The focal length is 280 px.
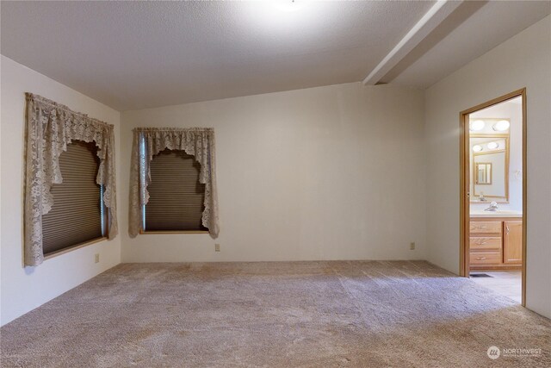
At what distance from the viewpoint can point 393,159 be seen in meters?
4.49

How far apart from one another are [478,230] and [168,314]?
420 cm

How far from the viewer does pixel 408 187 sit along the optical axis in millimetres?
4488

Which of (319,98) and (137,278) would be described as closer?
(137,278)

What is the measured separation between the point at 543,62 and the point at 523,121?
0.53 metres

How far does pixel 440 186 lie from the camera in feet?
13.5

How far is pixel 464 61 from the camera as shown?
3.50 meters

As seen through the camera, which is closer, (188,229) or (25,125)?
(25,125)

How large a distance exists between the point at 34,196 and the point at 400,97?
4917mm

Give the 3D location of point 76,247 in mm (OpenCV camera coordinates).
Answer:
(-2435, 778, 3424)

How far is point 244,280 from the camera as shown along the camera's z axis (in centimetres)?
359

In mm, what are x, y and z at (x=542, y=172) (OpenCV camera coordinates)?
(2436, -102, 2555)

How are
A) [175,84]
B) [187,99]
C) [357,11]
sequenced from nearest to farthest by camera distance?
[357,11], [175,84], [187,99]

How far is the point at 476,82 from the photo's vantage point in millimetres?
3426

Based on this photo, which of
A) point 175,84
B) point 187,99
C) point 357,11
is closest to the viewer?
point 357,11

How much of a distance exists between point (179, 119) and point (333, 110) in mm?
2440

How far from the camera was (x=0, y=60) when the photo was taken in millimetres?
2404

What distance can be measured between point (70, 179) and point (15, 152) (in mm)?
924

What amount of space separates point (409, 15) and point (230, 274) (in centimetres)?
355

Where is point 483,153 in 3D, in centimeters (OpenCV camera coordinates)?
(354, -51, 478)

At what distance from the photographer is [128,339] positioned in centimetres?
225

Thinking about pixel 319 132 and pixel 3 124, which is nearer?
pixel 3 124

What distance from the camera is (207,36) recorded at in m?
2.48
